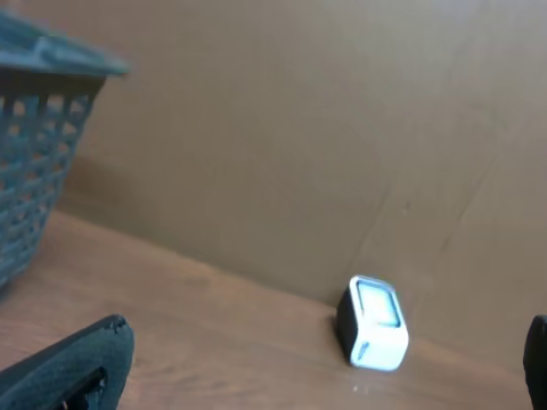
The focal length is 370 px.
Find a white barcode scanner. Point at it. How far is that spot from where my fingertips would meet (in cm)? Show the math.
Where the fingertips would meet: at (320, 337), depth ~ 9.5 cm
White barcode scanner: at (372, 330), depth ~ 54.5 cm
Forward = object depth - fingertip depth = 54.5 - 9.5 = 45.0 cm
Right of the fingertips ~ 7.1 cm
Down from the fingertips ~ 15.0 cm
Distance = sqrt(forward**2 + right**2 + down**2) = sqrt(45.0**2 + 7.1**2 + 15.0**2) = 48.0 cm
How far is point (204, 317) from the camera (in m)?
0.514
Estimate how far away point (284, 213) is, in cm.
66.0
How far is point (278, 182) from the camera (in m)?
0.646
